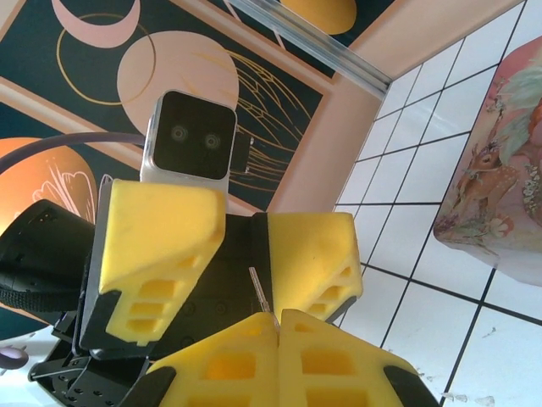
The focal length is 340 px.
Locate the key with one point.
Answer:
(259,291)

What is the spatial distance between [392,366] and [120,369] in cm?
21.8

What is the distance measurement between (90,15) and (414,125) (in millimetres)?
658

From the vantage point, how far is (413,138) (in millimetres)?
533

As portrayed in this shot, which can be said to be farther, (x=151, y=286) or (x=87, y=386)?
(x=87, y=386)

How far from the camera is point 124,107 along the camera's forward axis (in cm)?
68.1

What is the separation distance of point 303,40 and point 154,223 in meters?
0.767

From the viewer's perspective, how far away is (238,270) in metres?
0.171

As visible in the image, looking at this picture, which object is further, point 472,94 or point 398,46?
point 398,46

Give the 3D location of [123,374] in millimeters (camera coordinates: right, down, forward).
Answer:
(-99, 112, 223)

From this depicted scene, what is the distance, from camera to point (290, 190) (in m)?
0.758

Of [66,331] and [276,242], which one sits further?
[66,331]

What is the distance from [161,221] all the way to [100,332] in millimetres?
46

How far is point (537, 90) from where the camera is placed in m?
0.234

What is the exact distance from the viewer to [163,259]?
88mm

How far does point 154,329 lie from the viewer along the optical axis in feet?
0.378

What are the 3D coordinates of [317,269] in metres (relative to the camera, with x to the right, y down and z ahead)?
(0.018, 0.024, 0.127)

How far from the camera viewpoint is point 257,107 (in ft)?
2.445
